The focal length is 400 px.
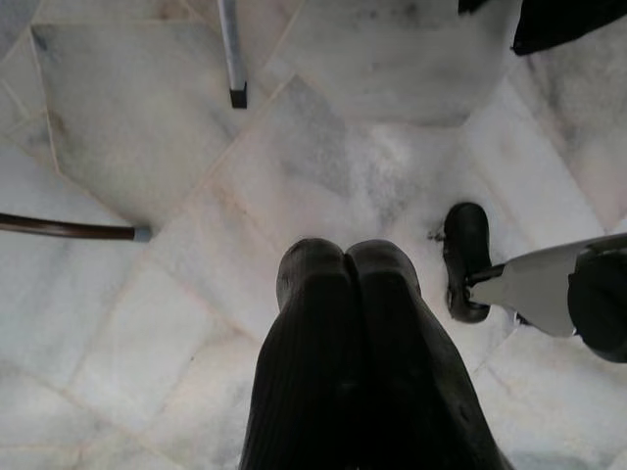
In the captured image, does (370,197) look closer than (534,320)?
No

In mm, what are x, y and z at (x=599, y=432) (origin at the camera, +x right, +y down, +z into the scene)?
(492, 342, 684)

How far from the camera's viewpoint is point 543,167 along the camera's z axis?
2.063 ft

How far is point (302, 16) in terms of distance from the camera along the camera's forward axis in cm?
58.1

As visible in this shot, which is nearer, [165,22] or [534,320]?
[534,320]

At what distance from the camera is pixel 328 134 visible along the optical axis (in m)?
0.60

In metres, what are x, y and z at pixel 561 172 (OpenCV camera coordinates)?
(0.395, -0.098, 0.632)

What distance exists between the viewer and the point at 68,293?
608 millimetres

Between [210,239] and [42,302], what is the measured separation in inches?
10.73

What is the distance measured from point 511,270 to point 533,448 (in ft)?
1.43

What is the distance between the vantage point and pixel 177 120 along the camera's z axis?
59.0 cm

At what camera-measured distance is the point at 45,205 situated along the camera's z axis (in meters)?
0.59

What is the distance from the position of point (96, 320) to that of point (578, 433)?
821 millimetres

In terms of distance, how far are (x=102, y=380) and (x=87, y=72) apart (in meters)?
0.47

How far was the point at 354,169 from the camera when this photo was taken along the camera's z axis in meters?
0.61

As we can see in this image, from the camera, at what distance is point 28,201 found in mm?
591

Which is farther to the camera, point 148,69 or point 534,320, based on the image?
point 148,69

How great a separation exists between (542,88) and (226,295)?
0.59 m

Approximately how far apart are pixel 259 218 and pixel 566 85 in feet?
1.71

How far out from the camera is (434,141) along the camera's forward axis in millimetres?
612

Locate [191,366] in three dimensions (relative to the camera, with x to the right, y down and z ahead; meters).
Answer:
(-0.195, 0.210, 0.632)
